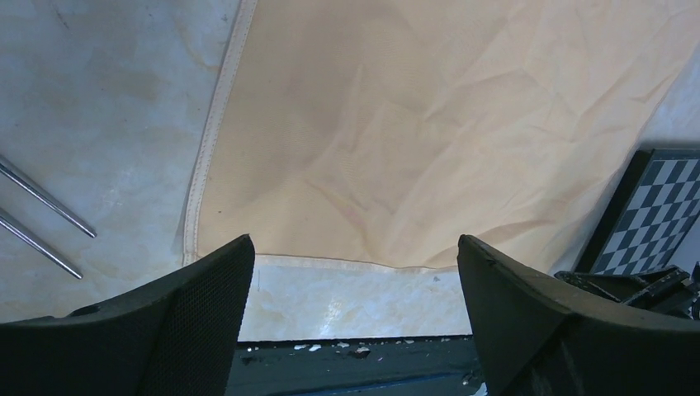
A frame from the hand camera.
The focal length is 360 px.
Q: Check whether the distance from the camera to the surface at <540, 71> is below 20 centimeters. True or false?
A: False.
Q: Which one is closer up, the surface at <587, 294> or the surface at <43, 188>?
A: The surface at <587, 294> is closer.
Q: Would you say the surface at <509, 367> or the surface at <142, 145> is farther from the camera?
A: The surface at <142, 145>.
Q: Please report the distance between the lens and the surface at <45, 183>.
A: The surface at <45, 183> sits about 17.6 centimeters away.
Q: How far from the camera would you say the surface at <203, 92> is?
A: The camera is 19.1 centimeters from the surface at <203, 92>.
